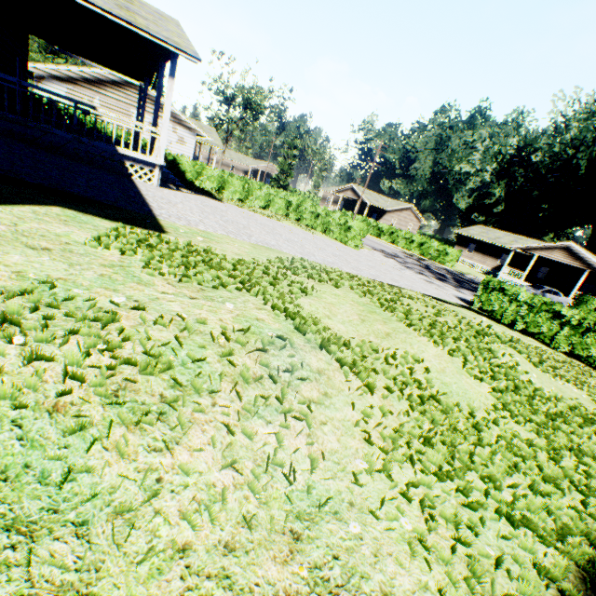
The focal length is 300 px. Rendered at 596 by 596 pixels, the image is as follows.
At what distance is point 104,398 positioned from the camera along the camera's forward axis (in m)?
1.74

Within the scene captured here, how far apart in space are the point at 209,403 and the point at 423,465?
1845mm

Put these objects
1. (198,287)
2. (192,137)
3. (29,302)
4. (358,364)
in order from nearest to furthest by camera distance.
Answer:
(29,302) < (358,364) < (198,287) < (192,137)

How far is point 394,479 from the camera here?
2275 millimetres

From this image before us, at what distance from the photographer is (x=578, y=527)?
7.79 ft

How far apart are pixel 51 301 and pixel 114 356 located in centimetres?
77

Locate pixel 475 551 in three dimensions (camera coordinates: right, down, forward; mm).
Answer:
(1153, 1649, 1937)

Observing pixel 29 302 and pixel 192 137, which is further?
pixel 192 137

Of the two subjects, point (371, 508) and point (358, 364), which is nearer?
point (371, 508)

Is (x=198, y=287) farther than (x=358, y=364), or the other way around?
(x=198, y=287)

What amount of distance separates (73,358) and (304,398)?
1.62m

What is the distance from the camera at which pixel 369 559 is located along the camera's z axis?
1675mm

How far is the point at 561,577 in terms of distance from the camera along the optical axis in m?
1.91

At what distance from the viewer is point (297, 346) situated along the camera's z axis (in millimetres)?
2816

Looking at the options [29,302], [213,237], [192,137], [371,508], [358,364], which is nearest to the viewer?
[371,508]

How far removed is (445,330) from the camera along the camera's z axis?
17.0 feet

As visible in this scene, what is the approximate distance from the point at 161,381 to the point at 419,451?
2205 mm

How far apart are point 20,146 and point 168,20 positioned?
28.4 feet

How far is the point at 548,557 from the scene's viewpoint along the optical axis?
6.78 feet

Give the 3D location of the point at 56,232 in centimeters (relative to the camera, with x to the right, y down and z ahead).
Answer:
(-285, -77, 352)

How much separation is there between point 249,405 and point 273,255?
4762mm

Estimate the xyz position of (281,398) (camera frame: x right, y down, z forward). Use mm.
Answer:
(-127, 781, 2326)

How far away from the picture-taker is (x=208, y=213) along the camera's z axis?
9.81 meters
